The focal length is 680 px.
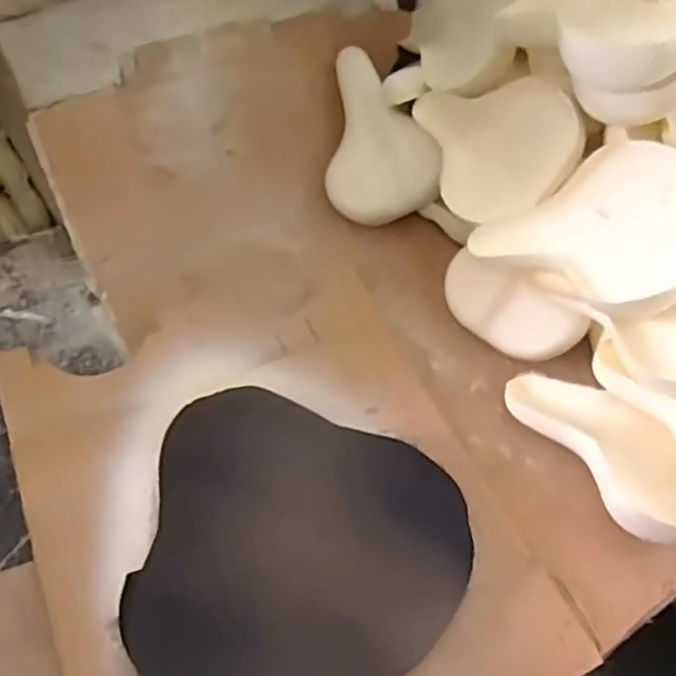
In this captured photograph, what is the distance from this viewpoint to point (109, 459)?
79.3 cm

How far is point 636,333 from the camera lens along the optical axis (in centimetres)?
71.5

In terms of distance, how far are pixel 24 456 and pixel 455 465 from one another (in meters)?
0.504

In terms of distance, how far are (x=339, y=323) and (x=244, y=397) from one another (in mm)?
198

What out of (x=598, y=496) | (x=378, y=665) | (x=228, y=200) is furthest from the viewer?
(x=228, y=200)

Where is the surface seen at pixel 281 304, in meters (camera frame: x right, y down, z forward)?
(-0.080, -0.047, 0.954)

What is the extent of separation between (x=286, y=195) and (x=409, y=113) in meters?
0.224

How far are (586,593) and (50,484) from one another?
23.76 inches

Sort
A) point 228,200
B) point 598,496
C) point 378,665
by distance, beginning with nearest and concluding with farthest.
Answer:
1. point 378,665
2. point 598,496
3. point 228,200

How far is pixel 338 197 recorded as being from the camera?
1040 mm

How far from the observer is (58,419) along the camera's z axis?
0.824 metres

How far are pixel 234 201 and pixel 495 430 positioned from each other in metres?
0.511

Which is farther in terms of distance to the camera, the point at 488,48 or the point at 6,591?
the point at 488,48

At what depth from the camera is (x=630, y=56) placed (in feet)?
2.261

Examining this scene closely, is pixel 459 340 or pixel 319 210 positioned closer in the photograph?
pixel 459 340

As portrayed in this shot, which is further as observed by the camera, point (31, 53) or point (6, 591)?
point (31, 53)

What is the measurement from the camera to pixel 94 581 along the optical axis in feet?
2.327

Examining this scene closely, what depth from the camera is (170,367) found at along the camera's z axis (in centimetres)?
86.6

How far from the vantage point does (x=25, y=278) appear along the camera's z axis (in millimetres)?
973

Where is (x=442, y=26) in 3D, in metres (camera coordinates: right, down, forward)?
(0.155, -0.464, 1.016)

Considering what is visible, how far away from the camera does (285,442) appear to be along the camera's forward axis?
0.766 m

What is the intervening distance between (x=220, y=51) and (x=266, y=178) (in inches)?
7.36

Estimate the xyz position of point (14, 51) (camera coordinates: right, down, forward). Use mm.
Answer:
(-375, -332, 803)
